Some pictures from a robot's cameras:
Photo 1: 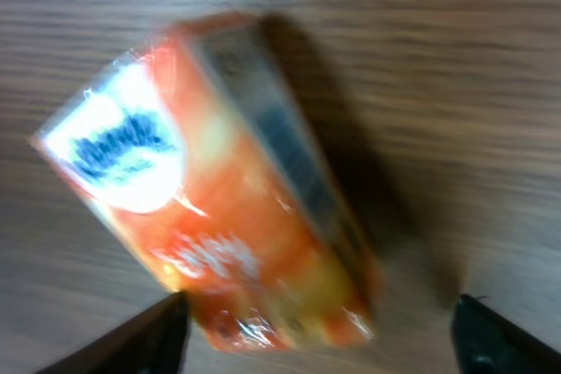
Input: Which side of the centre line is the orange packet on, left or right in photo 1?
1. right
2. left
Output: 2. left
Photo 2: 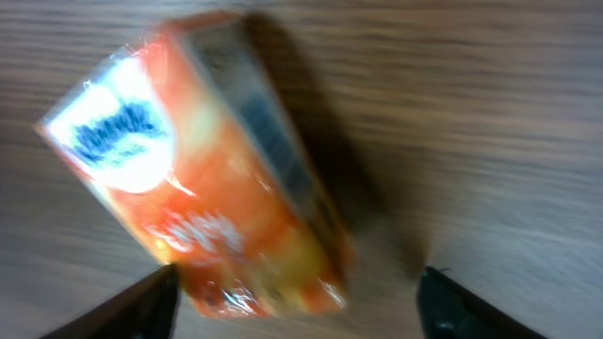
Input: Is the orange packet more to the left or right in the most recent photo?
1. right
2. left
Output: 2. left
